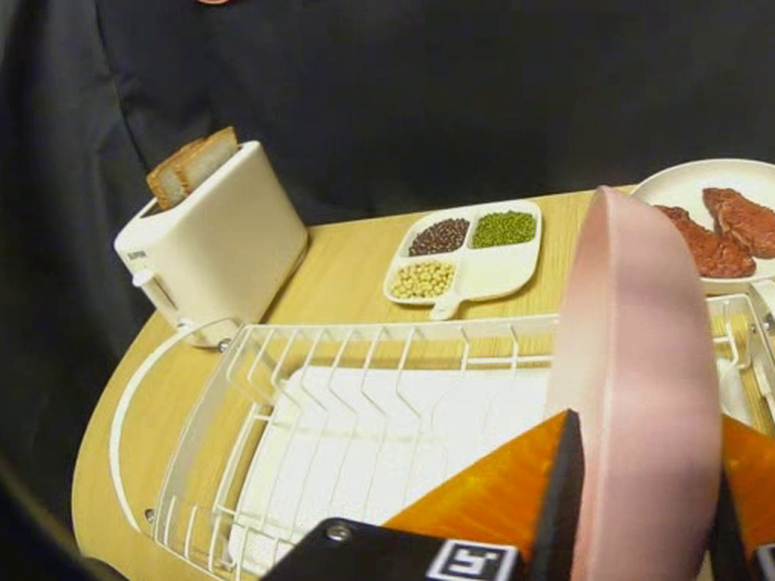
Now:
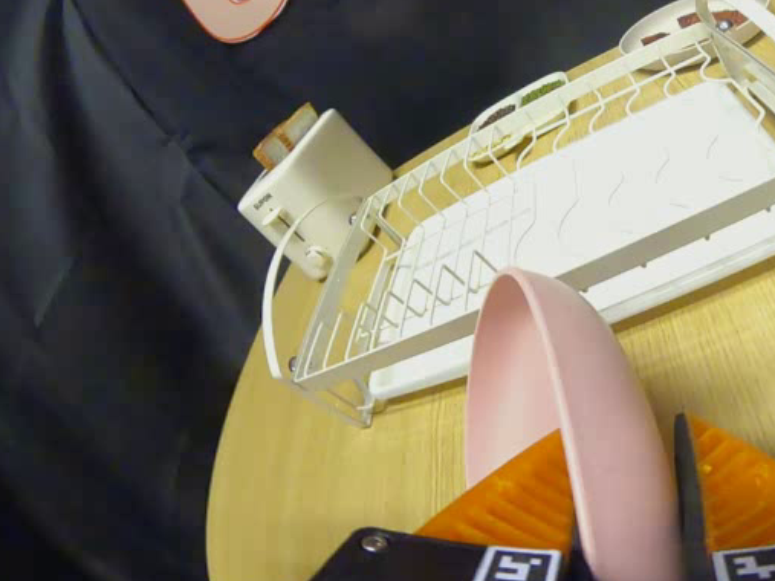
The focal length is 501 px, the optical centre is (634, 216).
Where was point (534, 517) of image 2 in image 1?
on the gripper
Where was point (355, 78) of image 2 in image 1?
[309, 98]
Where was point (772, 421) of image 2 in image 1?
out of view
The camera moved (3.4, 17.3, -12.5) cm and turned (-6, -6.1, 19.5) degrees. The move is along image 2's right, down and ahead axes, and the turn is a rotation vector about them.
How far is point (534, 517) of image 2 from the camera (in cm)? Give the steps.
In image 1: it moves with the camera, so can't triangulate
Depth ≈ 8.6 cm
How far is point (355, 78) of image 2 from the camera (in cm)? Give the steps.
In image 1: (309, 98)
Lens distortion: too large to triangulate
Depth ≈ 71.9 cm
